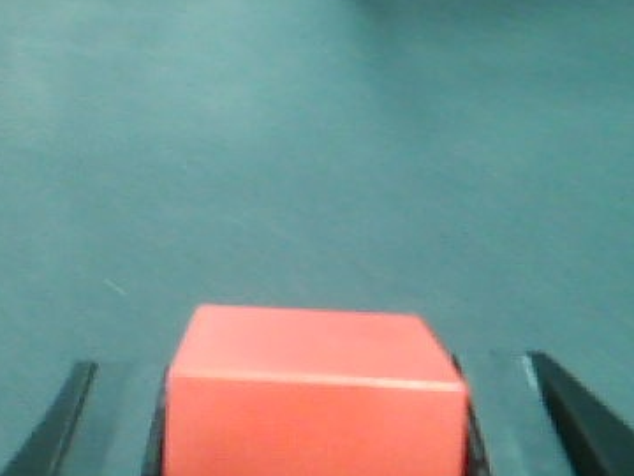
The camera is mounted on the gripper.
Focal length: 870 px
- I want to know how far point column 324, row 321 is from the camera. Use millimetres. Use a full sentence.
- Point column 324, row 321 appears at a camera distance of 111 mm.
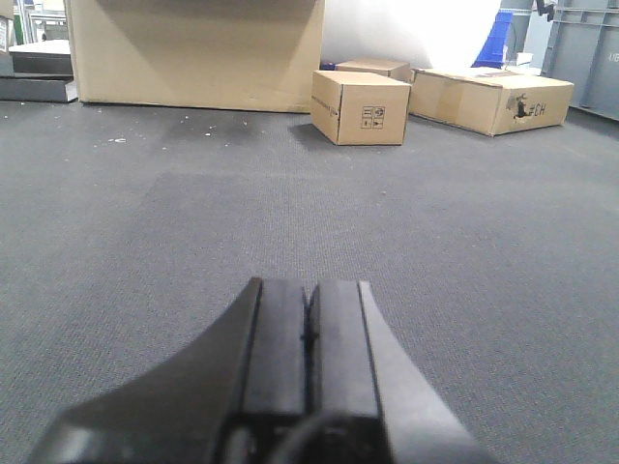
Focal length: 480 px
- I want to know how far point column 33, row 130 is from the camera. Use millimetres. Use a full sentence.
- Point column 33, row 130 appears at a camera distance of 730 mm.
